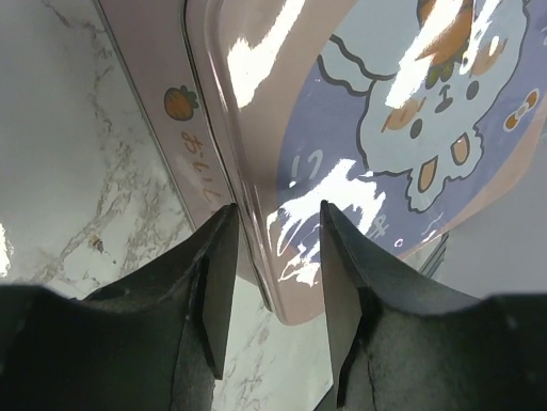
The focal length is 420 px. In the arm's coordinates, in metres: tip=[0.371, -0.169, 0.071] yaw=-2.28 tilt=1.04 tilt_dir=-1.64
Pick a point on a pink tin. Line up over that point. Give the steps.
Pink tin: at (132, 21)
Going straight down, the gripper lands at: (268, 211)
Error right in the picture ≈ -0.024 m
Error up in the picture ≈ 0.065 m
Picture right, in the arm's axes = (cos(yaw), sin(yaw)) = (cos(-2.28), sin(-2.28)) = (-0.651, -0.759)
Picture up, in the arm's axes = (-sin(yaw), cos(yaw)) = (0.759, -0.651)
Move = error right × picture right + error up × picture up = -0.024 × (-0.651, -0.759) + 0.065 × (0.759, -0.651) = (0.065, -0.024) m
Goal = tip + move = (0.371, -0.169) + (0.065, -0.024) = (0.436, -0.193) m
Distance to move = √(0.065² + (-0.024)²) = 0.069 m
Already lined up (within 0.02 m)? 0.069 ≥ 0.02, so no
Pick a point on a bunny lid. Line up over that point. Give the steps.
Bunny lid: at (391, 64)
Going straight down, the gripper lands at: (268, 211)
Error right in the picture ≈ 0.032 m
Error up in the picture ≈ 0.051 m
Picture right, in the arm's axes = (cos(yaw), sin(yaw)) = (cos(-2.28), sin(-2.28)) = (-0.651, -0.759)
Picture up, in the arm's axes = (-sin(yaw), cos(yaw)) = (0.759, -0.651)
Move = error right × picture right + error up × picture up = 0.032 × (-0.651, -0.759) + 0.051 × (0.759, -0.651) = (0.018, -0.057) m
Goal = tip + move = (0.371, -0.169) + (0.018, -0.057) = (0.389, -0.226) m
Distance to move = √(0.018² + (-0.057)²) = 0.060 m
Already lined up (within 0.02 m)? 0.060 ≥ 0.02, so no
